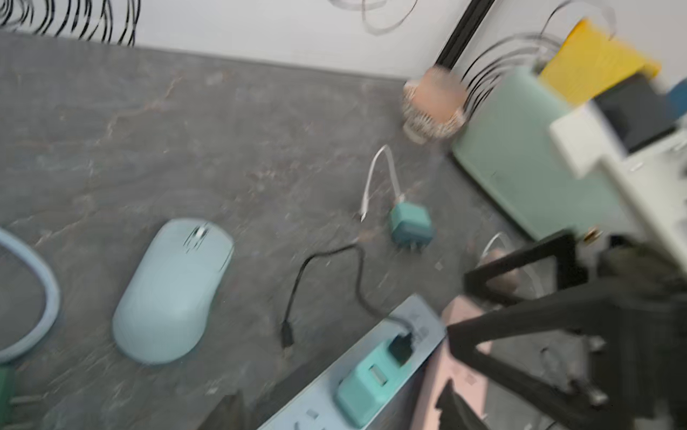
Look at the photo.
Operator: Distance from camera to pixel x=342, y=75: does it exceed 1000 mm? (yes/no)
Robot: No.
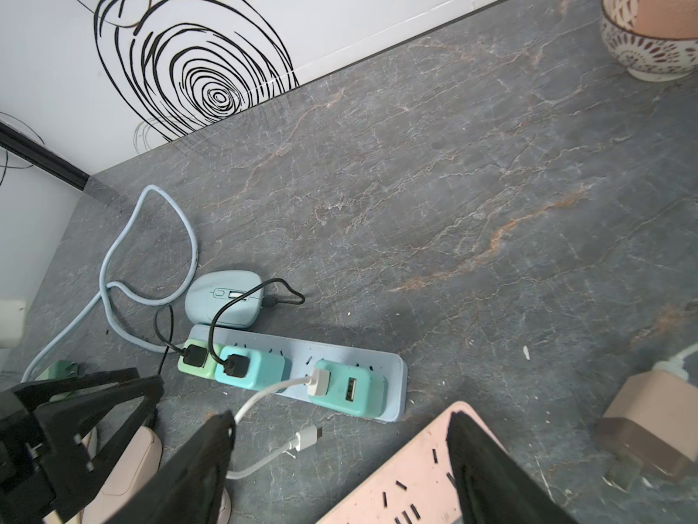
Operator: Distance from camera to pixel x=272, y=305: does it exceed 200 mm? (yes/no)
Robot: Yes.
